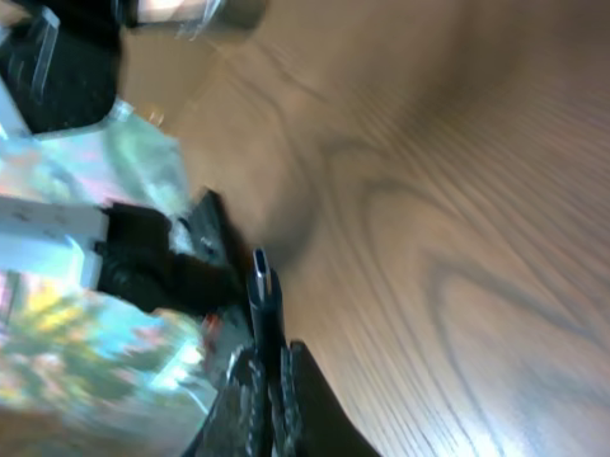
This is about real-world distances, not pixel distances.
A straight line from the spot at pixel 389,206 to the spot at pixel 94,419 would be 153.3 cm long.
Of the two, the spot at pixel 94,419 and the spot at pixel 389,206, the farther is the spot at pixel 94,419.
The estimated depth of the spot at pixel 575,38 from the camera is 30.4 cm.
